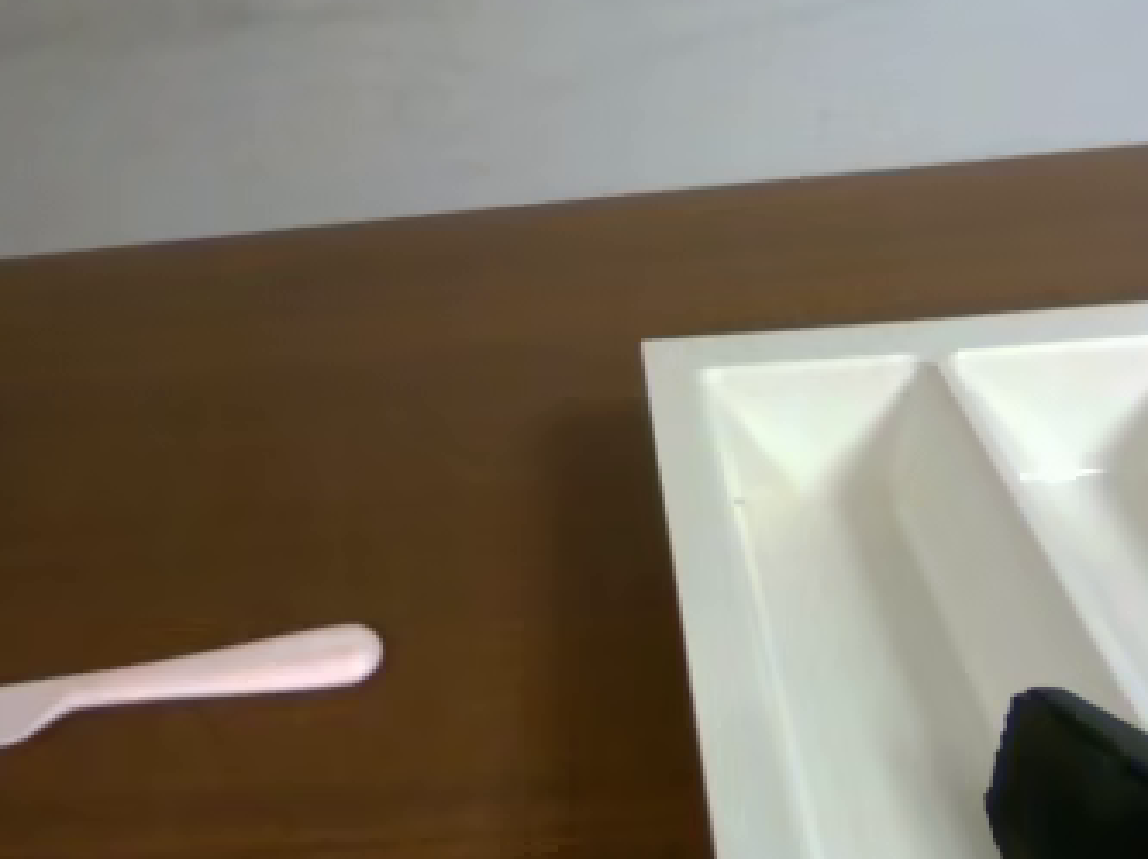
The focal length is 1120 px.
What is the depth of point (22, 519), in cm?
41.2
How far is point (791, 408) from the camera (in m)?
0.361
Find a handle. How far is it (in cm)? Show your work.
Pixel: (311, 660)
Opposite edges: (68, 694), (379, 650)
Size in the image = sqrt((379 - 68)^2 + (694 - 650)^2) = 314 px
Actual size ≈ 9.3 cm
Distance = focal length * actual size / size in the image = 1120 * 9.3 / 314 = 33.2 cm
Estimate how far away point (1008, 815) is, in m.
0.094
